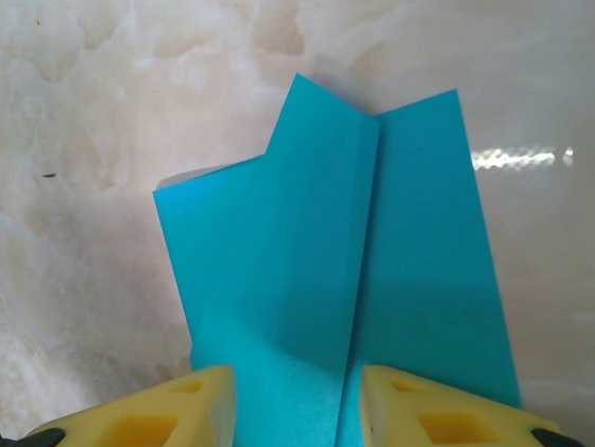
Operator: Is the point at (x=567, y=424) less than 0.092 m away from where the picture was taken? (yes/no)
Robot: Yes.
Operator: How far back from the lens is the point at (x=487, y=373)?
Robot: 7.7 cm.
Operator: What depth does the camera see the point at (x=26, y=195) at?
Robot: 18.5 cm.
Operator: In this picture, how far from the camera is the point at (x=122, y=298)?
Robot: 15.2 cm.
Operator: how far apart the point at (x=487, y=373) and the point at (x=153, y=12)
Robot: 11.7 cm.
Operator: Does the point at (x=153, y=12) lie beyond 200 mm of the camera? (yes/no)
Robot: No.
